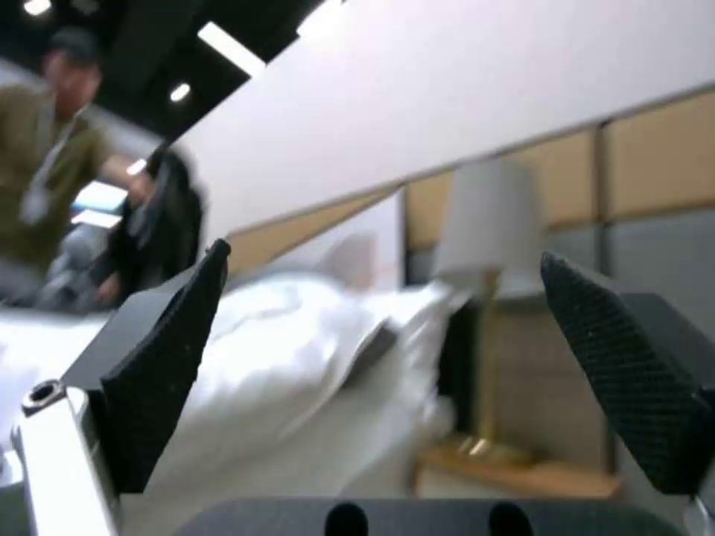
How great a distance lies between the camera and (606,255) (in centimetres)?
92.4

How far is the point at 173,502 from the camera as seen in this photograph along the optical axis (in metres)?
0.477

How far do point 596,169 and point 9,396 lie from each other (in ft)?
3.930

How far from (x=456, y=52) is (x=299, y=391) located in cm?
115.5

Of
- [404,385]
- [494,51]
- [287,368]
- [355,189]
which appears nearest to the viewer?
[287,368]

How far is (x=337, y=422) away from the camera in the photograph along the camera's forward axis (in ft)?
2.356

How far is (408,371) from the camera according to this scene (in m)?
0.965

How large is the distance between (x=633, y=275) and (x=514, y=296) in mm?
288

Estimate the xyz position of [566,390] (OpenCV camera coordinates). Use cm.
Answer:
(53.7, 24.3, 93.9)

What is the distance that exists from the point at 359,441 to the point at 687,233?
82.3cm

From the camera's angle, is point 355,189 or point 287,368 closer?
point 287,368

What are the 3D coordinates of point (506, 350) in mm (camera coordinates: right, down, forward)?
(428, 184, 1057)

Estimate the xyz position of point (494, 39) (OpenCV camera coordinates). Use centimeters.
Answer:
(46.7, -59.4, 125.2)

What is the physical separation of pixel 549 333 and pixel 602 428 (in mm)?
208

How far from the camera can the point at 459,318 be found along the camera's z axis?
112.8cm

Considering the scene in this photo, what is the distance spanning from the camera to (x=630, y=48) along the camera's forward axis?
0.968 metres

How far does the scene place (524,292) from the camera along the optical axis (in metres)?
1.040

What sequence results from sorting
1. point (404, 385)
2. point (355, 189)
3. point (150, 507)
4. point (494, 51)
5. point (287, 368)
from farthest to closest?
point (355, 189) → point (494, 51) → point (404, 385) → point (287, 368) → point (150, 507)

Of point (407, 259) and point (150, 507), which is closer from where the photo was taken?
point (150, 507)

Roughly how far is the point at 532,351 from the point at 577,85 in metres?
0.595

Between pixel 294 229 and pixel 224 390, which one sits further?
pixel 294 229

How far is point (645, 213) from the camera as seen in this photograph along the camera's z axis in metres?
0.881

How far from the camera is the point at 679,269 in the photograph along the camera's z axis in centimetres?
82.3
